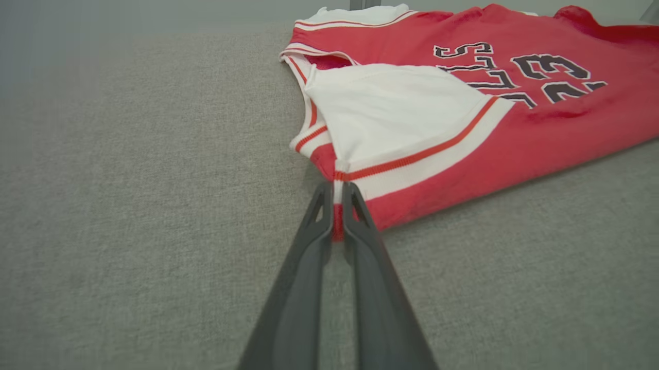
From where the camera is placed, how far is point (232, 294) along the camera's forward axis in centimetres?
12.0

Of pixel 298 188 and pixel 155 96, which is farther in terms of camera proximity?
pixel 155 96

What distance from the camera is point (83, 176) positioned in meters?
0.160

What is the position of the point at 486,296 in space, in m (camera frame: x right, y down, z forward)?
(0.079, 0.060, 0.123)

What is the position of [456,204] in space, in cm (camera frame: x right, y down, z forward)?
(7.6, 1.7, 14.9)

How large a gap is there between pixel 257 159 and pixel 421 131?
4.16 inches

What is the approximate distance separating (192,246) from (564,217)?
215 millimetres

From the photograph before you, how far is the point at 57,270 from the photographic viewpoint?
124 mm

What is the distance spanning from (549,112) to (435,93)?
0.085 m

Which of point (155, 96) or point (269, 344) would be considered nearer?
point (269, 344)

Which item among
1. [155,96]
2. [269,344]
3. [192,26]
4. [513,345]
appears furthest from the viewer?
[192,26]

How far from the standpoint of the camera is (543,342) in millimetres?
113

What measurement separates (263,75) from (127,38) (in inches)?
8.56

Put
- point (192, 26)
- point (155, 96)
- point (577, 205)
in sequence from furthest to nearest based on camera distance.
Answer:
point (192, 26)
point (155, 96)
point (577, 205)

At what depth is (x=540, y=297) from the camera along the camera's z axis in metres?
0.123

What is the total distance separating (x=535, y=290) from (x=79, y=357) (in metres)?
0.220

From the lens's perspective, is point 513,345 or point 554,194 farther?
point 554,194

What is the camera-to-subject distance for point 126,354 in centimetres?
10.5

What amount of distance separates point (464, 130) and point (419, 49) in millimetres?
136

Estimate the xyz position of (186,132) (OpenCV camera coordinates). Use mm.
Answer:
(-104, -33, 182)

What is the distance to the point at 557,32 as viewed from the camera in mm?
283

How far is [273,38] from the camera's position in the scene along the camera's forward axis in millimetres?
281

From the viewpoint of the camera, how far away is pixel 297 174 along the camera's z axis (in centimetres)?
15.8
